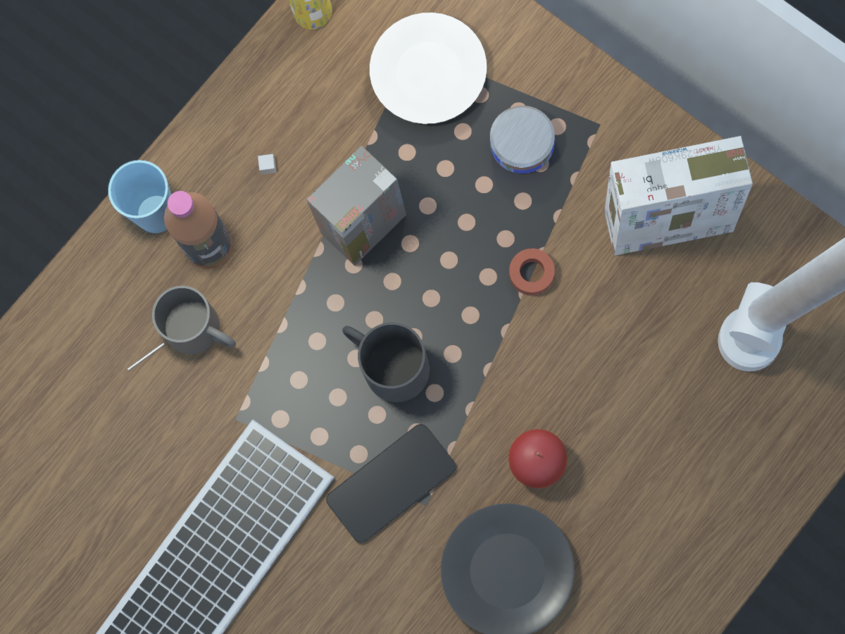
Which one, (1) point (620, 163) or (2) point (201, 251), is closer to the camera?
(1) point (620, 163)

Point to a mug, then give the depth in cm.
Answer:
(188, 320), 236.0 cm

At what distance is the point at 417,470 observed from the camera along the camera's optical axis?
2.293 metres

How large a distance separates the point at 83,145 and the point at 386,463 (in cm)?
132.6

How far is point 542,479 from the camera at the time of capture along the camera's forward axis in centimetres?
223.4

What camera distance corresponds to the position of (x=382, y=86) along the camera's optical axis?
2402 mm

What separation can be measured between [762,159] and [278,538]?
0.930m

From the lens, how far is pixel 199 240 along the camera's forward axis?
2.248 m

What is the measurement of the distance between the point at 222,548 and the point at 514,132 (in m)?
0.658

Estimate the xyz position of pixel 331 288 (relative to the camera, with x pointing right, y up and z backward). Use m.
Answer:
(-0.120, 0.037, -2.361)

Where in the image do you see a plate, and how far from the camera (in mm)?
(507,570), 2263 mm

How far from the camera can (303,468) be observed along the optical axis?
90.32 inches

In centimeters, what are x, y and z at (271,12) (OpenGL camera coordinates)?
(-20.6, 41.6, -245.3)

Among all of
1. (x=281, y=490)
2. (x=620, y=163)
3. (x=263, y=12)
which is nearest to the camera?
(x=620, y=163)

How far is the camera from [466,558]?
2266 millimetres

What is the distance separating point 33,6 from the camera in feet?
11.283

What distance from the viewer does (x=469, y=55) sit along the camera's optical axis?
7.902 ft

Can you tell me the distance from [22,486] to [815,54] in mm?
1146

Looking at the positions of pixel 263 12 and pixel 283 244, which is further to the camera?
pixel 263 12
